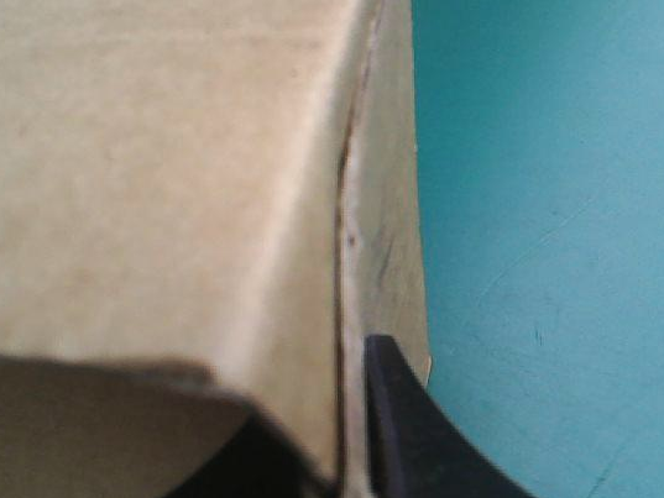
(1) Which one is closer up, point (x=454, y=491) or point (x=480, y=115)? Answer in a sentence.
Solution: Comparing how far point (x=454, y=491) and point (x=480, y=115) are from the camera, the nearer is point (x=454, y=491).
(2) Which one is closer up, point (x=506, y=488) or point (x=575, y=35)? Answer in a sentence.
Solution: Comparing how far point (x=506, y=488) and point (x=575, y=35) are from the camera, the nearer is point (x=506, y=488).
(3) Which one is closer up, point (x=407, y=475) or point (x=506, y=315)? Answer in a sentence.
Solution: Comparing how far point (x=407, y=475) and point (x=506, y=315) are from the camera, the nearer is point (x=407, y=475).
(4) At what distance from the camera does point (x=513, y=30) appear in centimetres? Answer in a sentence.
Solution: The z-distance from the camera to point (x=513, y=30) is 30.9 cm.
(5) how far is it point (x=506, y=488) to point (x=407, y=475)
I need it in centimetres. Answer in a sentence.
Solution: The distance of point (x=506, y=488) from point (x=407, y=475) is about 1.1 cm.
